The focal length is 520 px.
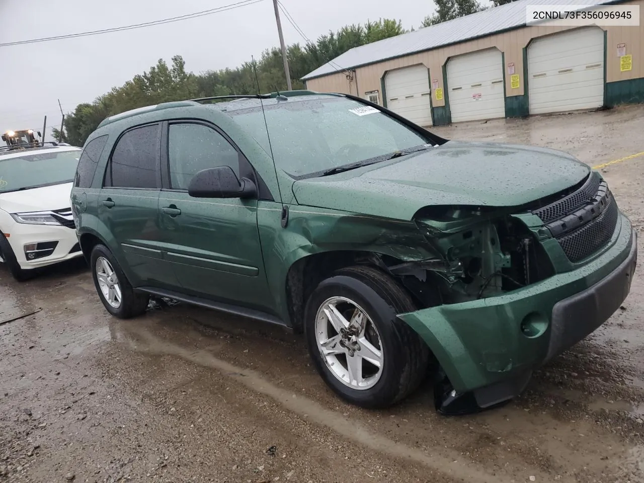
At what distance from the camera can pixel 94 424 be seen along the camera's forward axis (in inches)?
130

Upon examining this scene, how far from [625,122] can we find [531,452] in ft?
49.3

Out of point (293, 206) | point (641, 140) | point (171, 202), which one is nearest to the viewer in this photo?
point (293, 206)

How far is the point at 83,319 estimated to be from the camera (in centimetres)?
546

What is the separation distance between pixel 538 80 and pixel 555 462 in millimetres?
20116

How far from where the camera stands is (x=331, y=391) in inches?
127

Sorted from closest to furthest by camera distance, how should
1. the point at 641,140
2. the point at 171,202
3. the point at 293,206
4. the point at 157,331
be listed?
the point at 293,206
the point at 171,202
the point at 157,331
the point at 641,140

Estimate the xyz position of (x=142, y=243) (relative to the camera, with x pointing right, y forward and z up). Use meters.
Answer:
(-1.49, 4.32, -0.01)

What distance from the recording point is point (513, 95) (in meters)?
20.6

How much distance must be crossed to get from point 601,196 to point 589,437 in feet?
4.21

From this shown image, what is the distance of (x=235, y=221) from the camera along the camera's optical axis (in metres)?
3.36

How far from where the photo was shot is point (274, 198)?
10.3 ft

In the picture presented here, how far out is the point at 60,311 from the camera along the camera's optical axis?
19.2ft

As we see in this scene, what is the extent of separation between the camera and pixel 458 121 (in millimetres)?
23172

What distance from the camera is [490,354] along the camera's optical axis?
2.38 m

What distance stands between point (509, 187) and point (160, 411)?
2.52 meters

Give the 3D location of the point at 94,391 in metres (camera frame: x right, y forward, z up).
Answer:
(-1.66, 3.79, -1.09)

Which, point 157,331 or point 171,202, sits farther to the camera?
point 157,331

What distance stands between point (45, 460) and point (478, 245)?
2.73m

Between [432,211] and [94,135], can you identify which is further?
[94,135]

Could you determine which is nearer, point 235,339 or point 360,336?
point 360,336

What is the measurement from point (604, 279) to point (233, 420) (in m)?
2.19

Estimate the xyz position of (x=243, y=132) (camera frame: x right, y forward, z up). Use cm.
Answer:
(-51, 338, 71)
